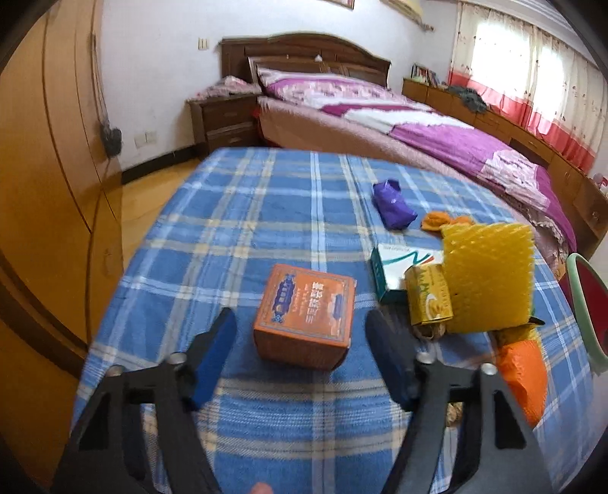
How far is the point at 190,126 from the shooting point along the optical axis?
1.47 metres

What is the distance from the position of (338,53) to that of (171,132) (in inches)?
68.37

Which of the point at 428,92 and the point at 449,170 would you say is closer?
the point at 449,170

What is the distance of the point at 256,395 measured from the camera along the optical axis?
118 millimetres

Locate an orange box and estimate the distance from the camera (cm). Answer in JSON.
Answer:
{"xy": [306, 311], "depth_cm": 11.2}

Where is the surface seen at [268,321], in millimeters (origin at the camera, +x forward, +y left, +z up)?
(108, 16, -34)

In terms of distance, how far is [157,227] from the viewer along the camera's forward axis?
20.9 centimetres

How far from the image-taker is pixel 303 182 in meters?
0.29

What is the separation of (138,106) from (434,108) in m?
3.32

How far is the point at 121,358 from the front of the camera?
11.5 cm

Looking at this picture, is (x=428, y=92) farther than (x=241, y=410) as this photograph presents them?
Yes

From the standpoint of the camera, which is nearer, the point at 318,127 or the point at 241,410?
the point at 241,410

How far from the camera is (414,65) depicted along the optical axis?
2347 millimetres

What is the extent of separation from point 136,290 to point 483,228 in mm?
268

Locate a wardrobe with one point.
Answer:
[46,171]

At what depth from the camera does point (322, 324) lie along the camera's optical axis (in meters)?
0.11

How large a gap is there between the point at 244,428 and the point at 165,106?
1.88 meters

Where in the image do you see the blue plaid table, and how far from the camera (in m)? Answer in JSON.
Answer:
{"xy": [243, 228], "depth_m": 0.221}

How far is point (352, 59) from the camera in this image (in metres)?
1.80

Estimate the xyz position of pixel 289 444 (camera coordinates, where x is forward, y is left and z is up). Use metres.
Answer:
(0.097, 0.007, -0.108)
